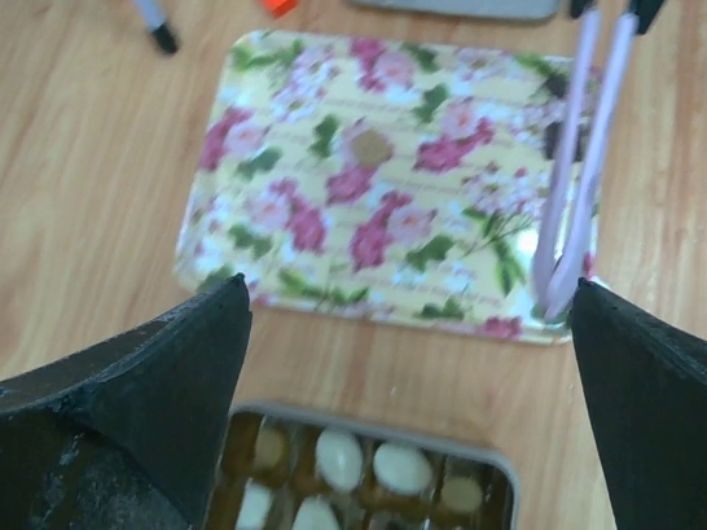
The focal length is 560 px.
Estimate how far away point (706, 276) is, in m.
0.390
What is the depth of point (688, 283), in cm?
39.0
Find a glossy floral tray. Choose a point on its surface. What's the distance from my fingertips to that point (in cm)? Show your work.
Where the fingertips would meet: pixel (410, 290), depth ≈ 14.9 cm
Glossy floral tray: pixel (372, 174), depth ≈ 42.4 cm
Forward = object depth − fingertip depth = 42.4 − 14.9 = 27.5 cm
Right of the fingertips ≈ -3.1 cm
Down from the fingertips ≈ -5.5 cm
Total distance = √(forward² + right² + down²) = √(27.5² + (-3.1)² + (-5.5)²) = 28.2 cm
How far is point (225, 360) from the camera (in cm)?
12.8
